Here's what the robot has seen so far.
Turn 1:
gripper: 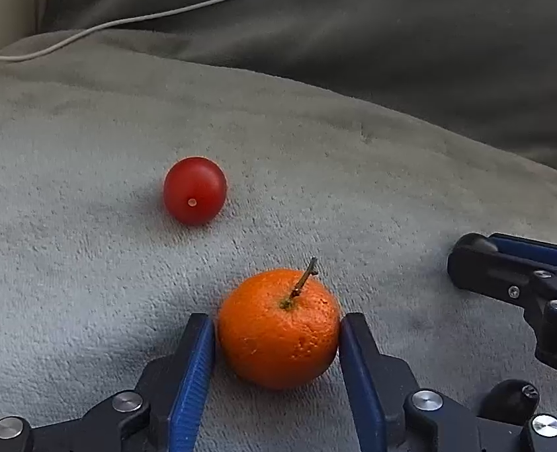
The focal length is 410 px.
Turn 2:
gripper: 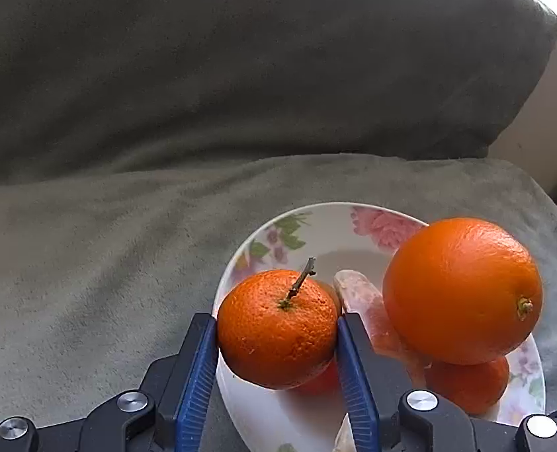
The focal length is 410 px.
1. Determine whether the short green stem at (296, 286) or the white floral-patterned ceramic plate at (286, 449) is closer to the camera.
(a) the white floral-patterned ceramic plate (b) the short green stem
b
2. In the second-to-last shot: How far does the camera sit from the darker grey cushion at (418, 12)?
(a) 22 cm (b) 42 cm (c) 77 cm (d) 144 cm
a
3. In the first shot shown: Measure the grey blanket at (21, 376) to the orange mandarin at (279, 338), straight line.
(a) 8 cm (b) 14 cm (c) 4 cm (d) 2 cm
a
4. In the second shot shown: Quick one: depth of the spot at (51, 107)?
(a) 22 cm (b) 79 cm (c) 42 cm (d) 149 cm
a
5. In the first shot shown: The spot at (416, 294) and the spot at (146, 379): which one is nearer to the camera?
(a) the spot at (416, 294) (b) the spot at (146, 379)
b
